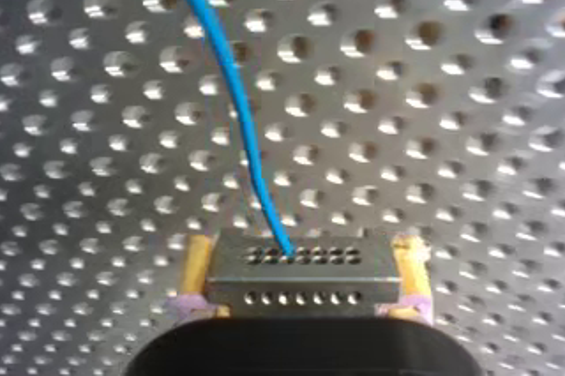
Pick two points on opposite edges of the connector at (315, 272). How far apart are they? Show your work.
Actual size: about 4.2 cm
Endpoints: (205, 272), (398, 272)
Size in pixels = 398 - 205 = 193 px
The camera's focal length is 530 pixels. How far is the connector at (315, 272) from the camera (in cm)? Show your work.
Distance from the camera = focal length * actual size / size in pixels = 530 * 4.2 / 193 = 11.5 cm
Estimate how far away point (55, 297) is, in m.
0.256
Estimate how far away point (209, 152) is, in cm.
19.8
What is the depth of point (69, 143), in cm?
20.0
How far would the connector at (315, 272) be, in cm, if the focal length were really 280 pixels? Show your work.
Distance from the camera = focal length * actual size / size in pixels = 280 * 4.2 / 193 = 6.1 cm
